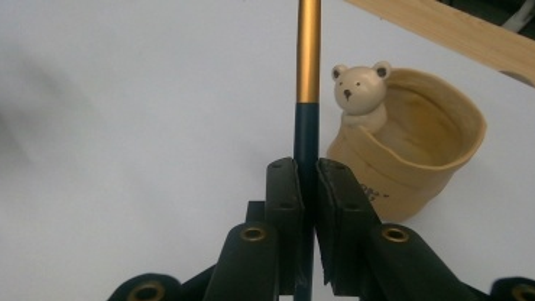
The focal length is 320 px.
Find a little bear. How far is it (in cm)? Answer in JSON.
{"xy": [360, 88], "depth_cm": 16.3}
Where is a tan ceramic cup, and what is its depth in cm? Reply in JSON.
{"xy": [418, 170], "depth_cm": 16.5}
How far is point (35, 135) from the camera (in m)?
0.29
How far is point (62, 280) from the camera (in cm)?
22.2
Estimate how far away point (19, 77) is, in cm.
32.9
